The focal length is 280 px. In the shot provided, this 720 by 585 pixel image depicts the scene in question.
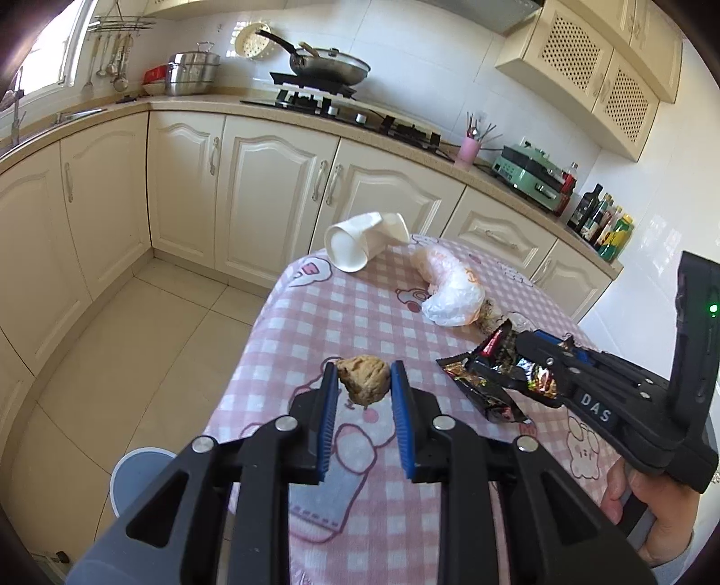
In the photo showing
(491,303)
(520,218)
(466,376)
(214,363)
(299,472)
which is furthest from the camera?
(214,363)

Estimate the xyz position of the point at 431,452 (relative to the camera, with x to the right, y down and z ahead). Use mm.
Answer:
(20, 43, 69)

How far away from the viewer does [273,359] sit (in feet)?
0.64

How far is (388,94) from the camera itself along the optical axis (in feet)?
3.42

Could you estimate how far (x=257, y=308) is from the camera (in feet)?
3.78

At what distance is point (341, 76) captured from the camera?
31.05 inches

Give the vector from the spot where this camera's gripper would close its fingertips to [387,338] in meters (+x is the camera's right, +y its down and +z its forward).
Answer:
(0.023, 0.000, 0.119)

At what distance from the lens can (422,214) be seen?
0.85m

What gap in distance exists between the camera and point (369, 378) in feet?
0.39

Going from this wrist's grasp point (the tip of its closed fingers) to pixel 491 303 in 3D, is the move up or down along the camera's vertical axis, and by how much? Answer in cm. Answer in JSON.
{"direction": "up", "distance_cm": 3.2}

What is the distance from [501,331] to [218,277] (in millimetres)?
1238

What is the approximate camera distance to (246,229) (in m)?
0.97

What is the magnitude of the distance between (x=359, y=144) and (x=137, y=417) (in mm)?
1127

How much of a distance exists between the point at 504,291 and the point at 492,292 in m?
0.04

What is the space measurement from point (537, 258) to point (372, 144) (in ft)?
2.32

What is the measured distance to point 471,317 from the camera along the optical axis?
10.43 inches

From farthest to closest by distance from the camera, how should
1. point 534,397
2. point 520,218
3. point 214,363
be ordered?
point 214,363
point 520,218
point 534,397

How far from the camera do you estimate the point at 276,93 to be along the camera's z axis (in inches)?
42.03

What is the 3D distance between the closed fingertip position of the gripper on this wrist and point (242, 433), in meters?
0.10

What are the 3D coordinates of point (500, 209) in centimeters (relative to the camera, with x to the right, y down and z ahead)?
(45.0, -29.9, 79.4)

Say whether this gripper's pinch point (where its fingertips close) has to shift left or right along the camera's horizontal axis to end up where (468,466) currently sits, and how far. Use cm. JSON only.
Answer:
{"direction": "right", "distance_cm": 2.7}

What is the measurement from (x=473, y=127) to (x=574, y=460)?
4.246 feet

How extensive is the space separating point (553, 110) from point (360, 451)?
1644 millimetres

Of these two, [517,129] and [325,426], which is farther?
[517,129]

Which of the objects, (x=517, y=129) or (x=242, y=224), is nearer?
(x=242, y=224)

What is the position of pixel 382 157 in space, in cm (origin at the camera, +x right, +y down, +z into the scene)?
(6.1, -42.9, 75.4)

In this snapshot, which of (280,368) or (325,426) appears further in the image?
(280,368)
